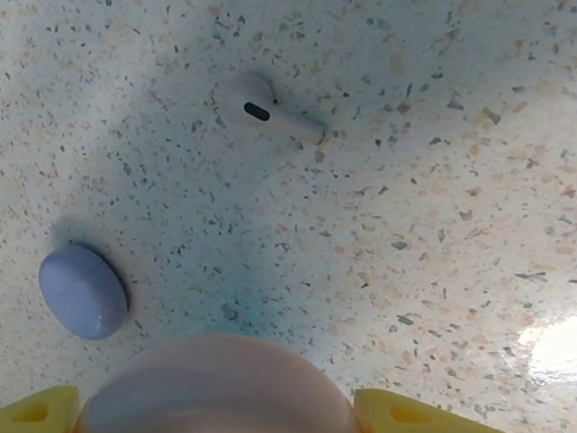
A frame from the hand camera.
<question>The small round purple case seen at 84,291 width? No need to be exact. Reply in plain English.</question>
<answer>5 cm</answer>
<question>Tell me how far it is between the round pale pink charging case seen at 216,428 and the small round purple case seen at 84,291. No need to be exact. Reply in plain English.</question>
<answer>Just about 17 cm.</answer>
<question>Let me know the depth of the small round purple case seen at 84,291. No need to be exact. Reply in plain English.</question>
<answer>The depth is 24 cm.</answer>
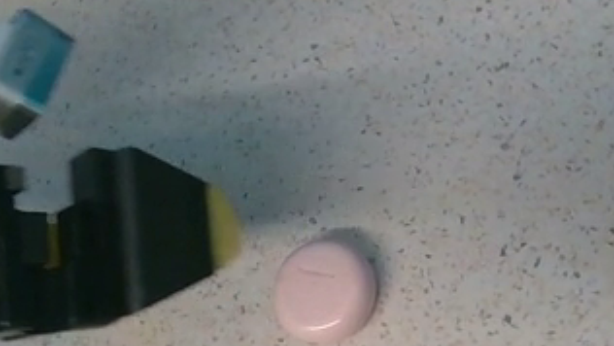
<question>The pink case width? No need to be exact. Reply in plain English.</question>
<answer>5 cm</answer>
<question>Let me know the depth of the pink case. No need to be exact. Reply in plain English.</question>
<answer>The depth is 35 cm.</answer>
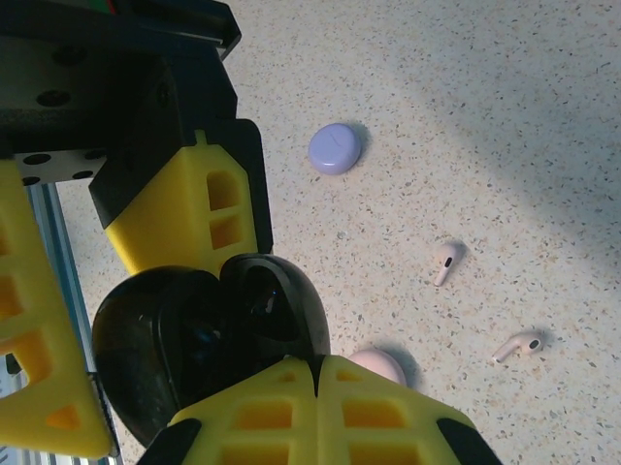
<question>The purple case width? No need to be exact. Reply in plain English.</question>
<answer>5 cm</answer>
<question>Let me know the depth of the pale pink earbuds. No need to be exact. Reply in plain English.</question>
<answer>The depth is 27 cm.</answer>
